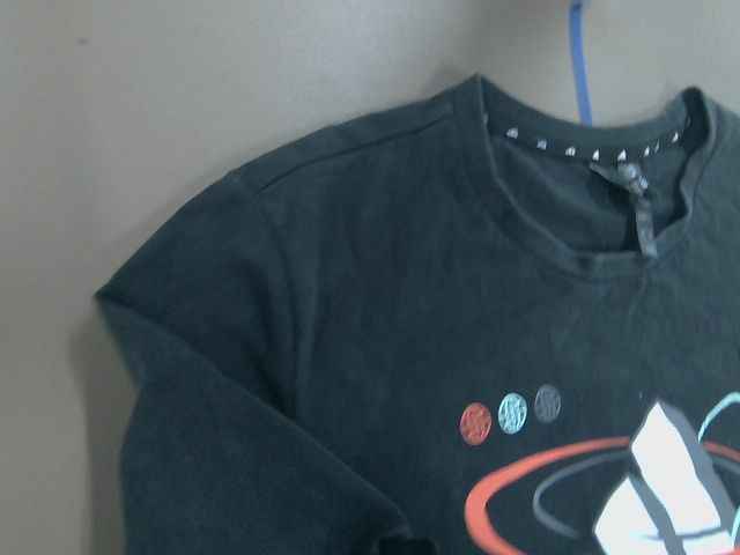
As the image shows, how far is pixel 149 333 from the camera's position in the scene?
0.210 meters

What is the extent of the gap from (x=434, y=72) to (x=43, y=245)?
0.687 ft

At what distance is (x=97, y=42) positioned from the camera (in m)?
0.230

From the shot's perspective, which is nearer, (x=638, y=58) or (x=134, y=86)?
(x=134, y=86)

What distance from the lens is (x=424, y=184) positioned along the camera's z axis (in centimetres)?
27.7

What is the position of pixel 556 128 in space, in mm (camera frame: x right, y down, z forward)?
(110, -90, 318)

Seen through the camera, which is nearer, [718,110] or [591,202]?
[591,202]

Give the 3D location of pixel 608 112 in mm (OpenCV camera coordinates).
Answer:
(151, -107, 341)

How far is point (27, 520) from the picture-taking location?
19.7 centimetres

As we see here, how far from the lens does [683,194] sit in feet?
1.141

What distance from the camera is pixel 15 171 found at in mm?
211

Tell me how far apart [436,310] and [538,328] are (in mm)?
63

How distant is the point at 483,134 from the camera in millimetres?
284

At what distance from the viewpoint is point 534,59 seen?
32.3 cm

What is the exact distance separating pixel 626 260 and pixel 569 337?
6.1cm

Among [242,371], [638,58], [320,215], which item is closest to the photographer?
[242,371]

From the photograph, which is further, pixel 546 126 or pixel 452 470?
pixel 546 126

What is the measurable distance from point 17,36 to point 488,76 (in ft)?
0.757

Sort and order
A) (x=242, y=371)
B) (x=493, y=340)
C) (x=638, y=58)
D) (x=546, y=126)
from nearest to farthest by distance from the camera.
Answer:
(x=242, y=371) → (x=493, y=340) → (x=546, y=126) → (x=638, y=58)

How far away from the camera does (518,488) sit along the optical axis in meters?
0.274

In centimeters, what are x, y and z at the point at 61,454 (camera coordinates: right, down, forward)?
(-11.8, 6.7, 20.4)

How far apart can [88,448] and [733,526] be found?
0.368 meters

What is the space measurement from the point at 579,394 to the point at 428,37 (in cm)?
21.4
